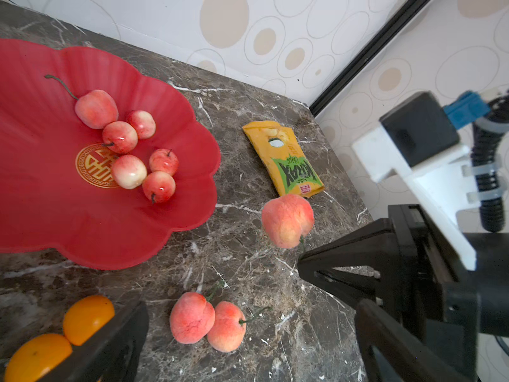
TCP approach offset of the snack bag at (285,166) - 34.9 cm
the fruit bowl at (31,204) depth along approach from the jaw tips - 10.4 cm
lateral move to align with the fruit bowl at (31,204) - left 19.7 cm
lateral correction for the snack bag at (285,166) - right
